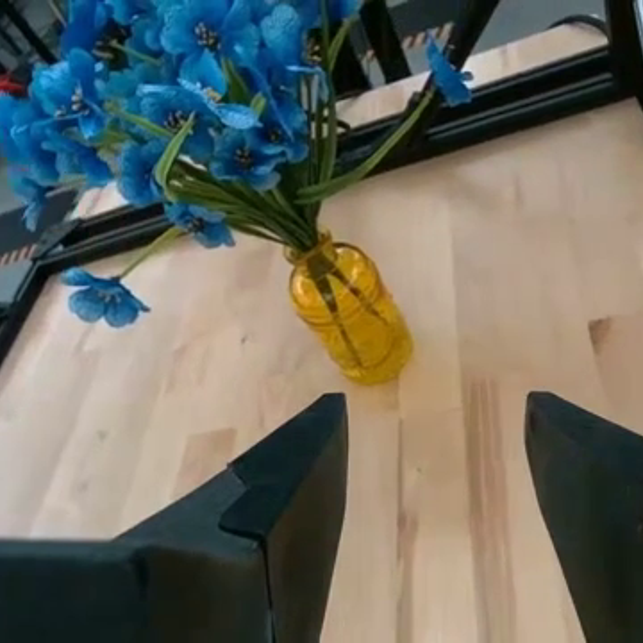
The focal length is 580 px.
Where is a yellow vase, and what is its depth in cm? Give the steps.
Location: (340, 295)
Endpoints: (312, 330), (386, 290)
Span in the image = √((386 − 312)² + (330 − 290)²) = 84 px
True span ≈ 5.8 cm
Distance = focal length × true span / span in the image = 580 × 5.8 / 84 = 40.0 cm
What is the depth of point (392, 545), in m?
0.362
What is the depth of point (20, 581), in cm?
3.5
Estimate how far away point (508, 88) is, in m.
0.596
